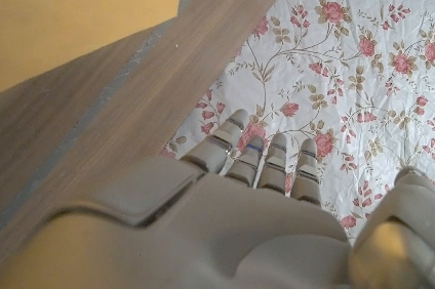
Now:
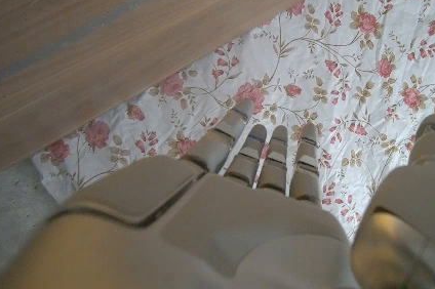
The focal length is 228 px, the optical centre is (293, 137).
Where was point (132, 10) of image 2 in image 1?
[105, 106]
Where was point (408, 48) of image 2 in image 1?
[380, 19]
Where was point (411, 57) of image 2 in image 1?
[386, 26]
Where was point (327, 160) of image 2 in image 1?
[351, 161]
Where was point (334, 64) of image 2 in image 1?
[319, 64]
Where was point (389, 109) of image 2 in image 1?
[387, 84]
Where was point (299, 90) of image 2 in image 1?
[296, 106]
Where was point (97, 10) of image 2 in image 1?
[65, 126]
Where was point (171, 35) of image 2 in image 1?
[152, 111]
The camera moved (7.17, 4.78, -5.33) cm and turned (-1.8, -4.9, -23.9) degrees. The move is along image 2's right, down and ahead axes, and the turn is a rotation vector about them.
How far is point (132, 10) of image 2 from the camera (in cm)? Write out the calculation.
In image 1: (105, 106)
Lens distortion: small, but non-square pixels can throw off triangulation
Depth: about 32.7 cm
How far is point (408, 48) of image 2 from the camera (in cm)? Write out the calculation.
In image 1: (380, 19)
Lens distortion: small, but non-square pixels can throw off triangulation
Depth: about 66.0 cm
